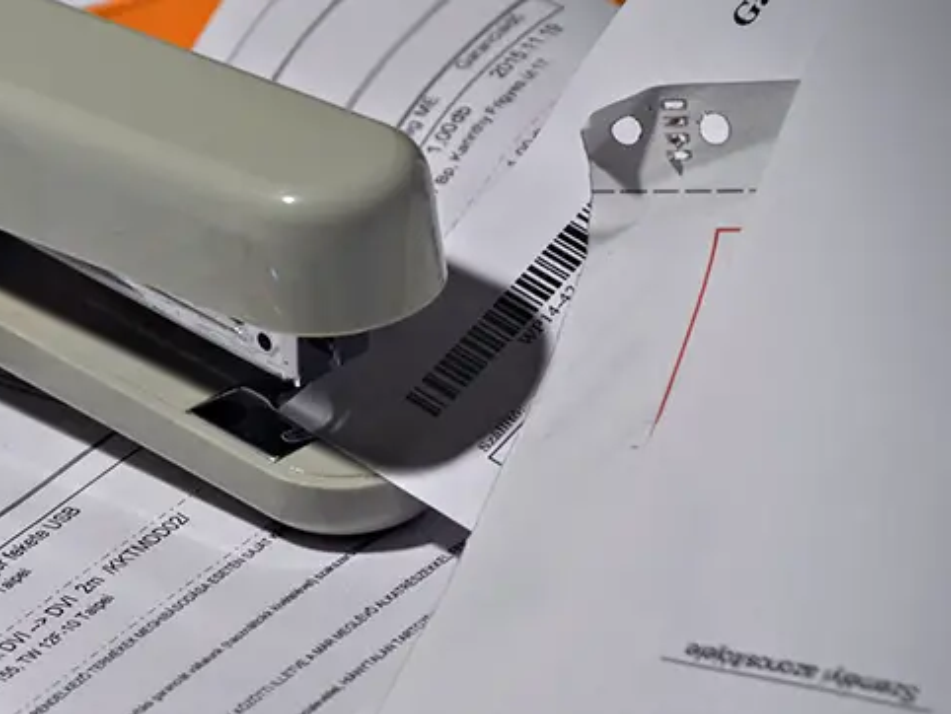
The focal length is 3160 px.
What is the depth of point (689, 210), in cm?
57.1
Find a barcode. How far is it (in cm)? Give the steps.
Pixel: (504, 318)
Opposite edges: (421, 409), (588, 210)
Span in the image = √((588 - 421)² + (409 - 210)²) = 260 px
Real span ≈ 4.7 cm
Distance = focal length × real span / span in the image = 3160 × 4.7 / 260 = 57.1 cm
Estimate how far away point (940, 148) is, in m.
0.569
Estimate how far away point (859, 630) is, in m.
0.504
